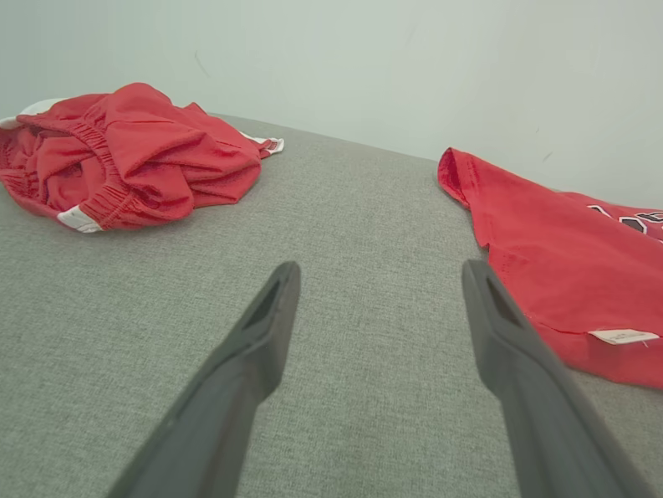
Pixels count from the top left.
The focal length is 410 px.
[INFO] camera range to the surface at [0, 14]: 26.4 in.
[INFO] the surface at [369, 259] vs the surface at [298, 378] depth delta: 2.9 in.
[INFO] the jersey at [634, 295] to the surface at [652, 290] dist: 0.6 in.
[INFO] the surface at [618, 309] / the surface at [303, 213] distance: 9.3 in.
